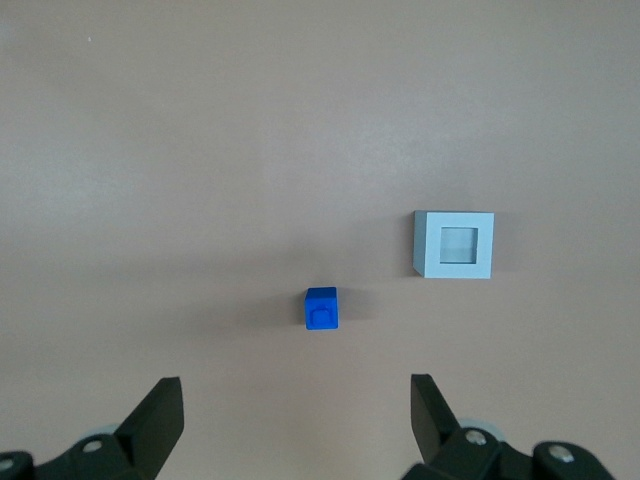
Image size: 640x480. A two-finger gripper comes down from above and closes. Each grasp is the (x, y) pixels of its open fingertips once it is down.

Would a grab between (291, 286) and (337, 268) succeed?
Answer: No

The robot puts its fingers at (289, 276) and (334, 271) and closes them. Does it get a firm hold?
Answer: No

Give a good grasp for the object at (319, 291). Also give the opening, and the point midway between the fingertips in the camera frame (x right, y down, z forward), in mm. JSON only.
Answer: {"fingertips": [[299, 309], [344, 308]], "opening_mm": 66, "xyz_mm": [-4, 101, 570]}

